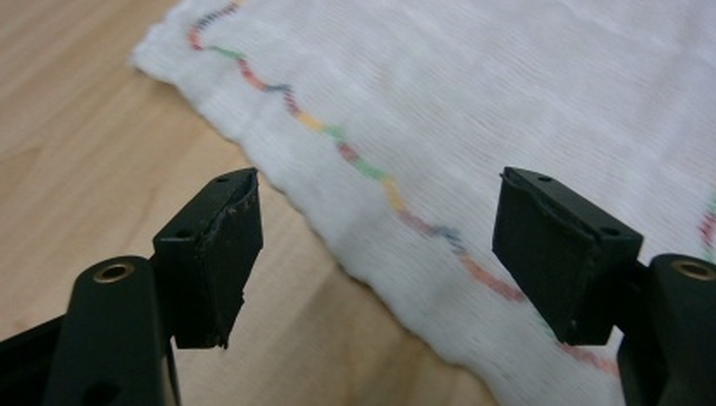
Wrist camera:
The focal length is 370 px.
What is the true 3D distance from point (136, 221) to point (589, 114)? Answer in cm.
About 18.1 cm.

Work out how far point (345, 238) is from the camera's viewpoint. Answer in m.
0.134 m.

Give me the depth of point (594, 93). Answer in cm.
I'd say 14.9 cm.

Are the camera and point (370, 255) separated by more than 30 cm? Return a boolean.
false

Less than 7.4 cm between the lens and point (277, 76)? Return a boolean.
false

